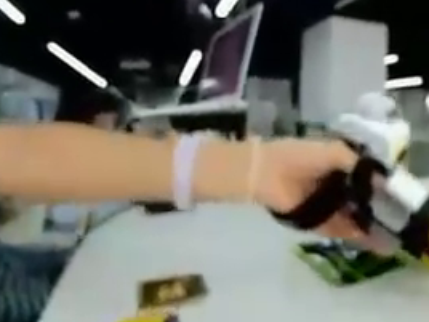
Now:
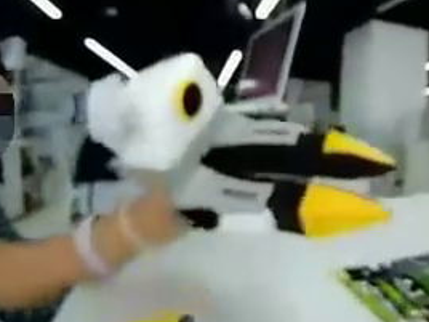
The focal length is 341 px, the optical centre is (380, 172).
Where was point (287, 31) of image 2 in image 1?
[246, 30]
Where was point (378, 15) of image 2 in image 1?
[336, 11]
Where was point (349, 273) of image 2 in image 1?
[304, 248]
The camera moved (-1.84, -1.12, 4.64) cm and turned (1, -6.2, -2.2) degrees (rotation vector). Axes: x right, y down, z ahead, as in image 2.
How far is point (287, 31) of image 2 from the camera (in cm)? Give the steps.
Same point in image 1: (246, 30)
Lens distortion: too large to triangulate
Depth ≈ 72.4 cm
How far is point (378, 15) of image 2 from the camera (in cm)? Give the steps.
Same point in image 1: (336, 11)
Lens distortion: too large to triangulate
Depth ≈ 457.4 cm
